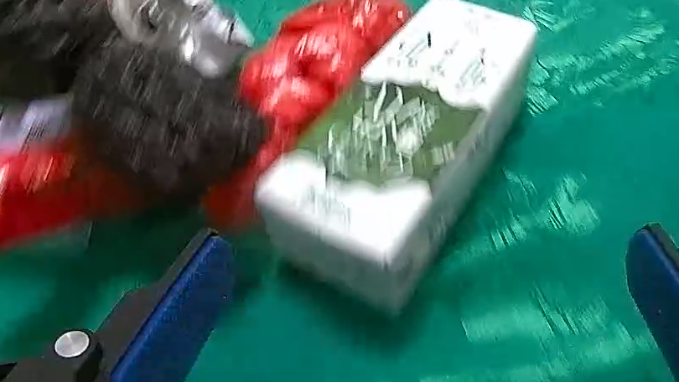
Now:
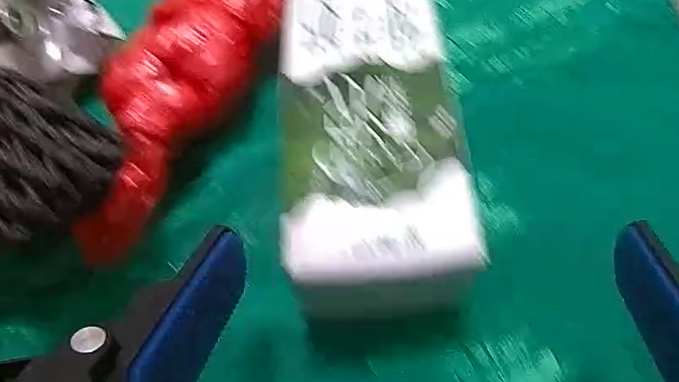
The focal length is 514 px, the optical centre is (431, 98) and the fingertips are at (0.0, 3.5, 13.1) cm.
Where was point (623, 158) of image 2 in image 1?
out of view
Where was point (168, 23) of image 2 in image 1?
[299, 34]
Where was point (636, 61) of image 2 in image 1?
out of view
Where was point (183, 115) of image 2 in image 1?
[311, 109]
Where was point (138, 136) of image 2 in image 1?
[272, 122]
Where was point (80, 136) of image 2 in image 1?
[228, 113]
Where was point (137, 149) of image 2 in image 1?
[269, 134]
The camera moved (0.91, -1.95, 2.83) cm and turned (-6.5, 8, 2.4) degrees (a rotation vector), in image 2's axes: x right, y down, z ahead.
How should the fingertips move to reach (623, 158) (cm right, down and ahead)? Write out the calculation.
Same point in image 1: out of view, so can't triangulate
Depth ~ 18.4 cm
Right of the camera ~ 7.2 cm
Down from the camera ~ 2.3 cm
From the fingertips = (right, down, depth) - fingertips = (7.2, 2.3, 18.4) - (0.0, 3.5, 13.1) = (7.2, -1.2, 5.3) cm
Between the fingers? no
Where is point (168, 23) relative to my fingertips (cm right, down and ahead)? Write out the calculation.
Same point in image 1: (299, 34)
Lens distortion: too large to triangulate
Depth ~ 16.5 cm
Right of the camera ~ -9.4 cm
Down from the camera ~ -2.7 cm
From the fingertips = (right, down, depth) - fingertips = (-9.4, -2.7, 16.5) - (0.0, 3.5, 13.1) = (-9.4, -6.2, 3.4) cm
Between the fingers? no
